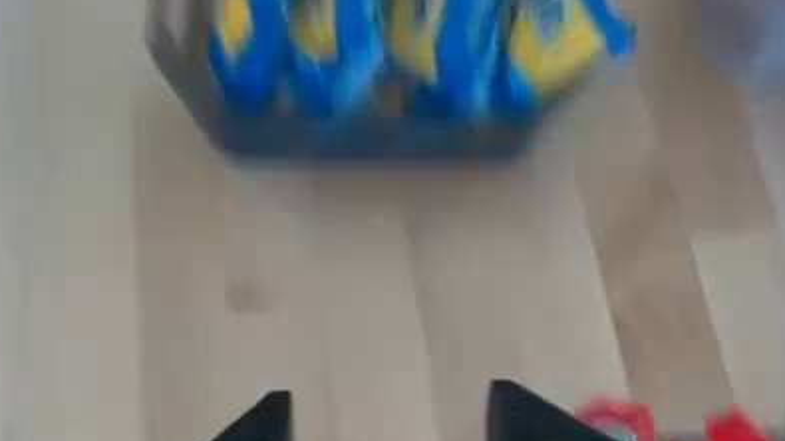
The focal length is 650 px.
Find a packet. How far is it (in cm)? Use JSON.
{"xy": [340, 50], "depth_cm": 25.3}
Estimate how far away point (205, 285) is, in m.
0.32
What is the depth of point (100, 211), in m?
0.33
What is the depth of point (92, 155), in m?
0.34
